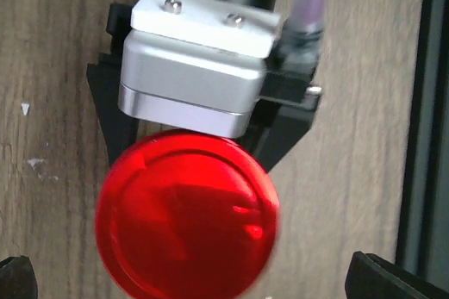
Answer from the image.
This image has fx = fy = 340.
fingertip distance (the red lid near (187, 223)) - 22 mm
